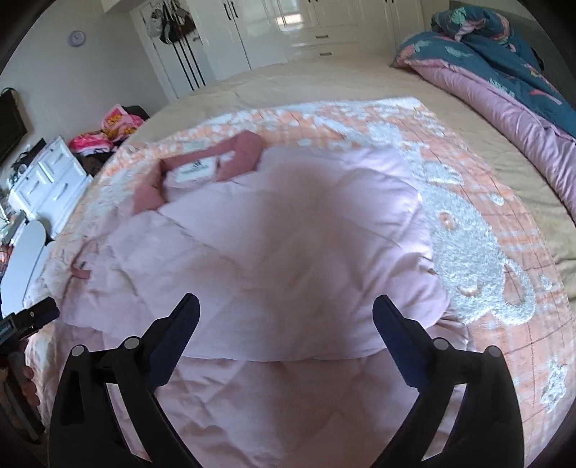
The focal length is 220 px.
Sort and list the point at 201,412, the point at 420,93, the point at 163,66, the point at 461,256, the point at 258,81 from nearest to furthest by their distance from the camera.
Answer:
the point at 201,412, the point at 461,256, the point at 420,93, the point at 258,81, the point at 163,66

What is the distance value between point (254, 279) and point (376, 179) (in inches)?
5.18

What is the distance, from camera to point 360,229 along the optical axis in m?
0.154

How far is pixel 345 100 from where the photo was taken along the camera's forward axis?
0.457m

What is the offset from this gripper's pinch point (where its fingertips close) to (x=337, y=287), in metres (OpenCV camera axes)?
(0.032, -0.004, 0.008)

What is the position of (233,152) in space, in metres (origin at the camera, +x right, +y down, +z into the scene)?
(-0.084, -0.133, 0.326)

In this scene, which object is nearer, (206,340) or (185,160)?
(206,340)

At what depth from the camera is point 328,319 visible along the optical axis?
130 millimetres

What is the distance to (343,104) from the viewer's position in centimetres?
42.7

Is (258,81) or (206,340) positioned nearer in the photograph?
(206,340)

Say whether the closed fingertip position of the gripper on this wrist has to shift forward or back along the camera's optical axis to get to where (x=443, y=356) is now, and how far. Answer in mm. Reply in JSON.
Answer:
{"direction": "back", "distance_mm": 75}

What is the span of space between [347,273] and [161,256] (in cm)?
16.3

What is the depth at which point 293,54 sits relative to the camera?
5.531 ft

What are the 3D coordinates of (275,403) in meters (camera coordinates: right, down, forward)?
(-0.007, 0.112, 0.117)

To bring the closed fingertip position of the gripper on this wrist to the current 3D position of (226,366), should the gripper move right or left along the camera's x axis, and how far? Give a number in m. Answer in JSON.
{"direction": "left", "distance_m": 0.046}

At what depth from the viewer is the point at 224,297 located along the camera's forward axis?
15.2 centimetres

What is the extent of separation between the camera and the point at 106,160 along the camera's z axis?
112.6cm

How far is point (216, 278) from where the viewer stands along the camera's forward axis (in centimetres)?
16.1

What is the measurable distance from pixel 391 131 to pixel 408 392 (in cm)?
36.9

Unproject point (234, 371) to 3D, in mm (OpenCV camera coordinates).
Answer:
(-38, 100, 138)

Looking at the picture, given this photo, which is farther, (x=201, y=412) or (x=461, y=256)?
(x=461, y=256)

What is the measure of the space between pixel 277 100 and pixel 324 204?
1.689 ft

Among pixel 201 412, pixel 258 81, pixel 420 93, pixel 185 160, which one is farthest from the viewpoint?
pixel 258 81

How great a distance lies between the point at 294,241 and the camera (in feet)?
0.537

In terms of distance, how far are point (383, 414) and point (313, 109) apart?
0.507m

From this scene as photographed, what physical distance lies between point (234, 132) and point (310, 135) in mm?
176

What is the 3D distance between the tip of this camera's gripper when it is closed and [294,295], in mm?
14
